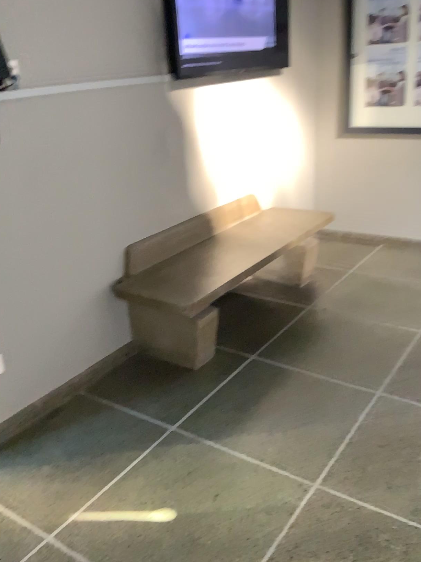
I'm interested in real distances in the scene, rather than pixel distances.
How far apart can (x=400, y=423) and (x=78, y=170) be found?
1.84 m

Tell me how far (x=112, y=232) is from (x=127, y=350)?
66 centimetres

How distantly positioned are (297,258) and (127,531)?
2.28 meters

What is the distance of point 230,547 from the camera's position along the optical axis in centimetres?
182

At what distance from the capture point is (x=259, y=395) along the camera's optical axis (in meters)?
2.63

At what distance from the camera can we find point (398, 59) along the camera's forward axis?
12.9ft

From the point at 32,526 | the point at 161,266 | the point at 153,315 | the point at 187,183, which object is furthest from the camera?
the point at 187,183

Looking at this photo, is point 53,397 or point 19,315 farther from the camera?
point 53,397

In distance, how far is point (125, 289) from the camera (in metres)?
2.80

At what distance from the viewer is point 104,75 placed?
2.61m

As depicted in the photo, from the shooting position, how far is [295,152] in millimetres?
4365

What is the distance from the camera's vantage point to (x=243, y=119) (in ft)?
12.1

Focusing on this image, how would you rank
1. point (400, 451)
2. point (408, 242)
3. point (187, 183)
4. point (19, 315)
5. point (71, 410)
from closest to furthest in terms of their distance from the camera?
point (400, 451), point (19, 315), point (71, 410), point (187, 183), point (408, 242)

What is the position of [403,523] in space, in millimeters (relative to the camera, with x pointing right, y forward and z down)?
(655, 1867, 824)

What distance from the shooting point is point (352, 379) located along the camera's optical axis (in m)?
2.70

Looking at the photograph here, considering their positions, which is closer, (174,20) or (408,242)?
(174,20)

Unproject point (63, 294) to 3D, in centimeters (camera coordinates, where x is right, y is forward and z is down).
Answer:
(-70, 264, 6)

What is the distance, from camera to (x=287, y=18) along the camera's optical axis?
157 inches

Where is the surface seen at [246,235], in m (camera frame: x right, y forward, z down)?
(0.22, 3.44, -0.29)

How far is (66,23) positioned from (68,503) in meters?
1.97

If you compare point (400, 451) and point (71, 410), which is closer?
point (400, 451)

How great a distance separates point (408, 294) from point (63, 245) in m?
2.20

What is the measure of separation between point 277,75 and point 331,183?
104cm
